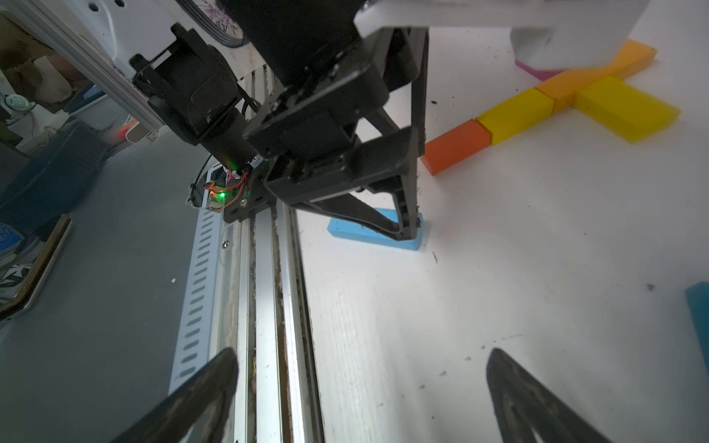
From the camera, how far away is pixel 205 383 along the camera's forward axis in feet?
0.255

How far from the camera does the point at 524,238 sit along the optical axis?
189 mm

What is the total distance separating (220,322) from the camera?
0.242 m

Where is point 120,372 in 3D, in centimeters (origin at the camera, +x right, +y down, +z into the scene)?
(-24.1, 14.6, 25.4)

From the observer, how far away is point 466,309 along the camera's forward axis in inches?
7.01

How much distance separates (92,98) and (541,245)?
3.258 ft

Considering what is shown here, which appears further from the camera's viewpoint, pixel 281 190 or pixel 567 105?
pixel 567 105

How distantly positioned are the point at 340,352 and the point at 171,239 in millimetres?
293

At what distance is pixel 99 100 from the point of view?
0.641 m

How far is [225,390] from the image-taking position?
0.288 feet

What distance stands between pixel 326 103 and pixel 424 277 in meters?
0.151

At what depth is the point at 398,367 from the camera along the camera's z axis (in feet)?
0.572

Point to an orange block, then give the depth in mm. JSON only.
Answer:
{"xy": [454, 151], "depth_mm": 239}

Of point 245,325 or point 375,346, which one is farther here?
point 245,325

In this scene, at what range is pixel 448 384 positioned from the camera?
160 mm

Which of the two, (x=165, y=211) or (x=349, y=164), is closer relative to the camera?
(x=349, y=164)

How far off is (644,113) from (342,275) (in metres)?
0.270

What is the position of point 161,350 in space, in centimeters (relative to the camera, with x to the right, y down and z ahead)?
(-19.6, 12.3, 25.0)
